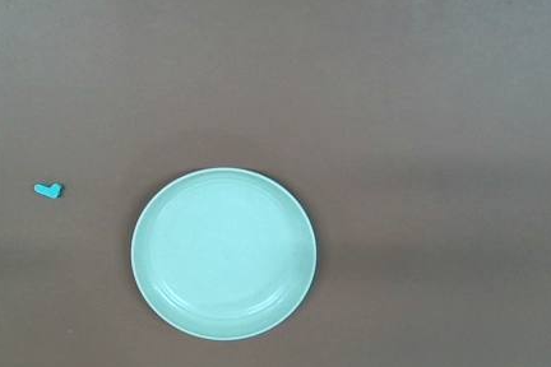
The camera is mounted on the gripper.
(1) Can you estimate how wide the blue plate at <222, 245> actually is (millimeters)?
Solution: I'd estimate 197 millimeters.
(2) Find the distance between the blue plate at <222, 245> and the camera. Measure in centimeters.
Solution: The depth is 54.6 centimeters.
